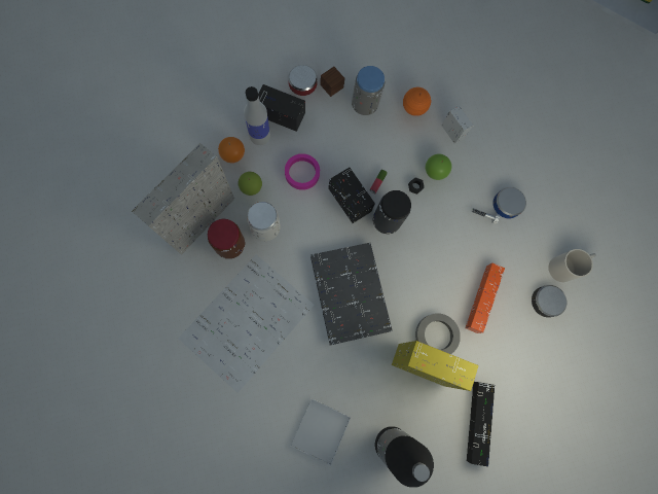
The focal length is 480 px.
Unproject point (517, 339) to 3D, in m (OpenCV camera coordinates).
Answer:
(0.507, 0.247, 1.286)

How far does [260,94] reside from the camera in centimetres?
133.2

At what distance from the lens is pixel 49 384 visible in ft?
3.933

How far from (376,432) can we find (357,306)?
1.055ft

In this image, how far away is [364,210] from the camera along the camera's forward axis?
1.272 m

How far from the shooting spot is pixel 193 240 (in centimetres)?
129.2

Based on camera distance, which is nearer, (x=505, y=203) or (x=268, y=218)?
(x=268, y=218)

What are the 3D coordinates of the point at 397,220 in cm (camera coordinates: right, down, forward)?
(17.3, -6.6, 120.9)

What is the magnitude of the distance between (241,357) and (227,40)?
3.078ft

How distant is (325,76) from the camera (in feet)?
4.535

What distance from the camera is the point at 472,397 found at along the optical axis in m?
1.241

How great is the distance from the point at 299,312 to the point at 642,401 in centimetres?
93.5

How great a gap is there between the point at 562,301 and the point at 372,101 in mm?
749

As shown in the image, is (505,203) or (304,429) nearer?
(304,429)

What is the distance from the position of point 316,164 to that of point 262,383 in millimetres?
609

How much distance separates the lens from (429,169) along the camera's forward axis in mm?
1334

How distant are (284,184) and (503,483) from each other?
3.164 feet

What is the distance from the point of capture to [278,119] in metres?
1.367

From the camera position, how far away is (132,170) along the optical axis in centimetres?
133.9

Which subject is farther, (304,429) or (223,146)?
(223,146)

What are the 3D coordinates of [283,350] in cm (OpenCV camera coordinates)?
(-11.9, 26.9, 124.7)
